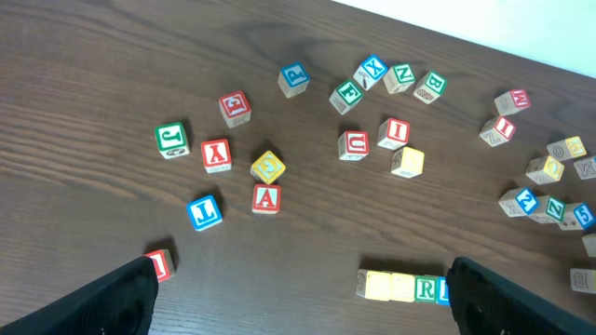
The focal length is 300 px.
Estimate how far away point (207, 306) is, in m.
0.335
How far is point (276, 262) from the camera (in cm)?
36.1
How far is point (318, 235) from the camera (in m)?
0.378
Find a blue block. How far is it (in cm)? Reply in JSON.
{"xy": [201, 208], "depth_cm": 33.0}
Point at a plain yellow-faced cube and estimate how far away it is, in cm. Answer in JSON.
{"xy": [408, 157], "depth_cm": 39.5}
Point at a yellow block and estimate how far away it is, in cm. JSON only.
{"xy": [402, 280], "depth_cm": 35.5}
